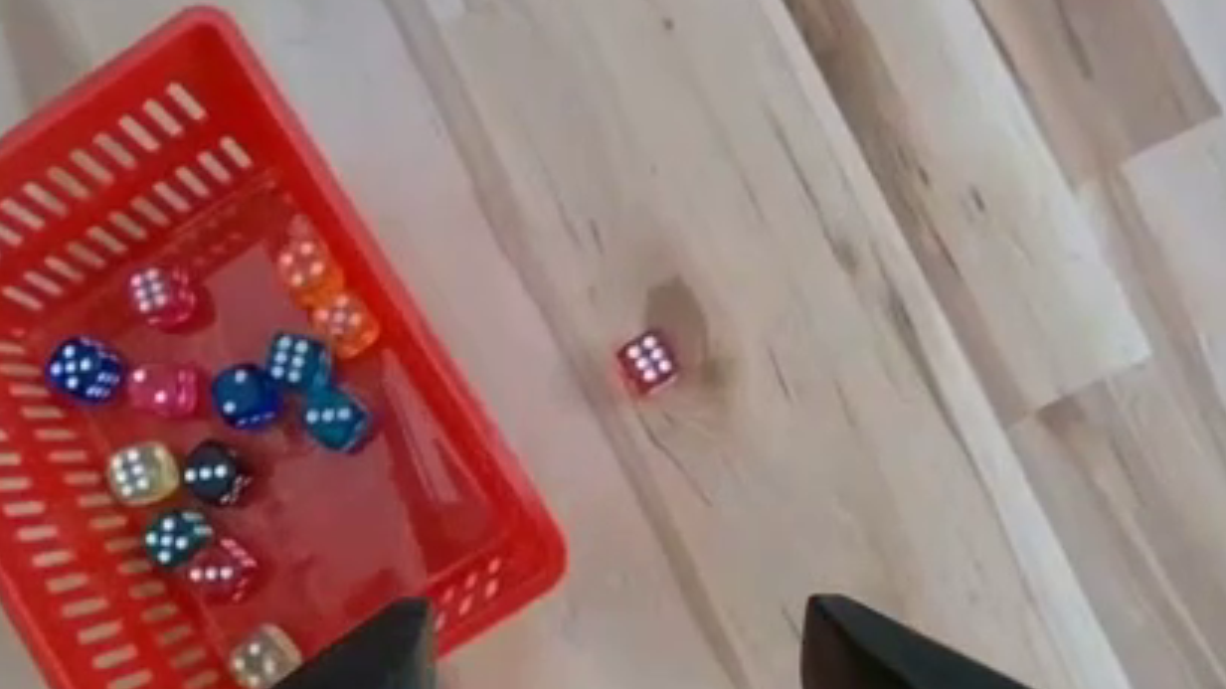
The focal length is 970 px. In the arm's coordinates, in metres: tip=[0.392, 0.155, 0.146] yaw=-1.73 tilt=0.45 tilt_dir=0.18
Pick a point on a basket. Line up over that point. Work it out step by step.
Basket: pixel (168, 168)
Going straight down, the gripper lands at: (671, 567)
Error right in the image ≈ -0.128 m
Error up in the image ≈ 0.103 m
Image right, in the arm's axes = (cos(yaw), sin(yaw)) = (cos(-1.73), sin(-1.73)) = (-0.159, -0.987)
Image up, in the arm's axes = (-sin(yaw), cos(yaw)) = (0.987, -0.159)
Move = error right × image right + error up × image up = -0.128 × (-0.159, -0.987) + 0.103 × (0.987, -0.159) = (0.122, 0.110) m
Target = tip + move = (0.392, 0.155) + (0.122, 0.110) = (0.514, 0.265) m
Distance to move = √(0.122² + 0.110²) = 0.164 m
Lined up already (within 0.02 m)? 0.164 ≥ 0.02, so no
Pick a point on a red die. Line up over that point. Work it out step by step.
Red die: pixel (645, 359)
Going straight down, the gripper lands at: (671, 567)
Error right in the image ≈ -0.007 m
Error up in the image ≈ 0.054 m
Image right, in the arm's axes = (cos(yaw), sin(yaw)) = (cos(-1.73), sin(-1.73)) = (-0.159, -0.987)
Image up, in the arm's axes = (-sin(yaw), cos(yaw)) = (0.987, -0.159)
Move = error right × image right + error up × image up = -0.007 × (-0.159, -0.987) + 0.054 × (0.987, -0.159) = (0.054, -0.002) m
Target = tip + move = (0.392, 0.155) + (0.054, -0.002) = (0.446, 0.153) m
Distance to move = √(0.054² + (-0.002)²) = 0.054 m
Lined up already (within 0.02 m)? 0.054 ≥ 0.02, so no
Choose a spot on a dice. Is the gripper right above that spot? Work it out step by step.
Dice: pixel (87, 365)
Going straight down, the gripper lands at: (671, 567)
Error right in the image ≈ -0.154 m
Error up in the image ≈ 0.053 m
Image right, in the arm's axes = (cos(yaw), sin(yaw)) = (cos(-1.73), sin(-1.73)) = (-0.159, -0.987)
Image up, in the arm's axes = (-sin(yaw), cos(yaw)) = (0.987, -0.159)
Move = error right × image right + error up × image up = -0.154 × (-0.159, -0.987) + 0.053 × (0.987, -0.159) = (0.077, 0.144) m
Target = tip + move = (0.392, 0.155) + (0.077, 0.144) = (0.469, 0.299) m
Distance to move = √(0.077² + 0.144²) = 0.163 m
Lined up (within 0.02 m)? 0.163 ≥ 0.02, so no
